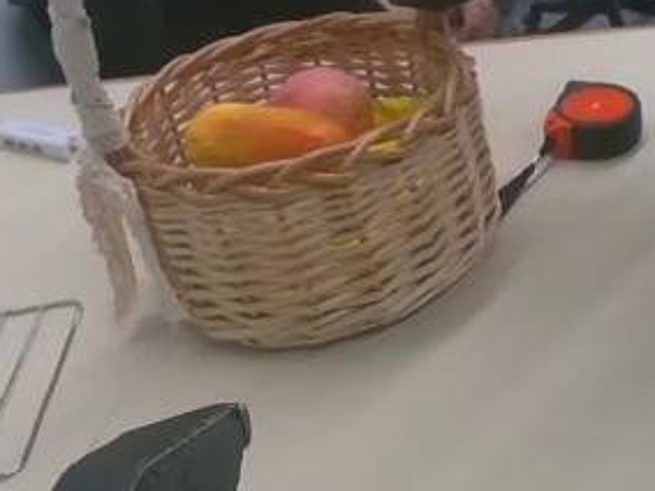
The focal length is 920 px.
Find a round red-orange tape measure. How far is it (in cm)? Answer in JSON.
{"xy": [591, 123], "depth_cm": 58.1}
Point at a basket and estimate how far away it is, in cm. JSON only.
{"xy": [320, 246], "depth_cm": 44.0}
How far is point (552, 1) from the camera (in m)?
0.442
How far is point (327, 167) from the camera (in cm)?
41.5
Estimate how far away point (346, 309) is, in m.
0.466
